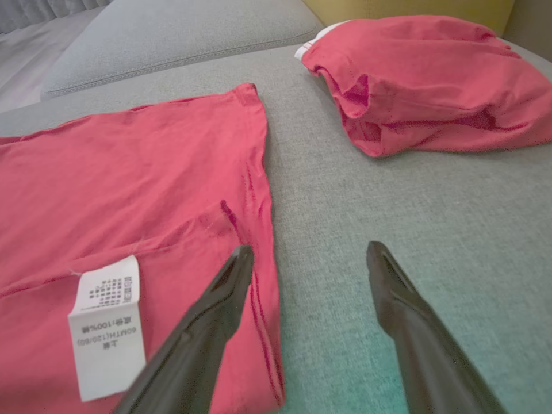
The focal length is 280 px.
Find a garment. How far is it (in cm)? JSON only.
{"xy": [436, 91], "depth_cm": 17.2}
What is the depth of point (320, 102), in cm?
23.1
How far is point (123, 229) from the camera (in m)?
0.162
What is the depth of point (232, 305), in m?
0.084
